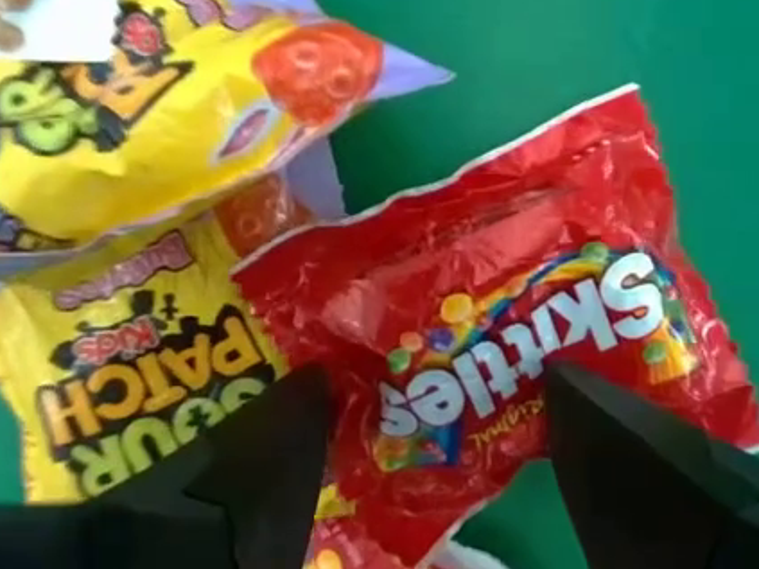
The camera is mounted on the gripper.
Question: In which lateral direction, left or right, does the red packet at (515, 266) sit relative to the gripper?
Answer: Right.

